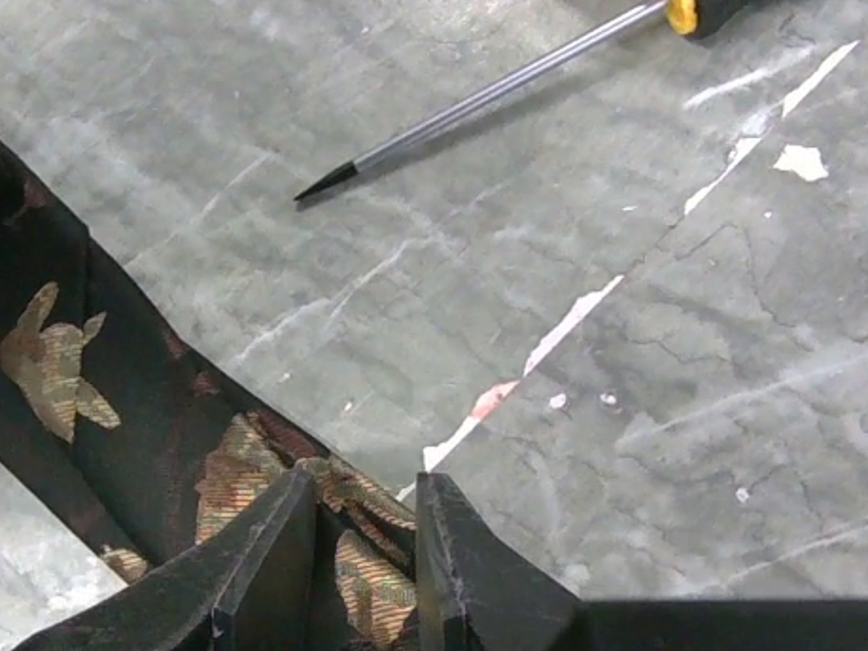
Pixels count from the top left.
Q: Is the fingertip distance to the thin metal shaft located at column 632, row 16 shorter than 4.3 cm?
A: No
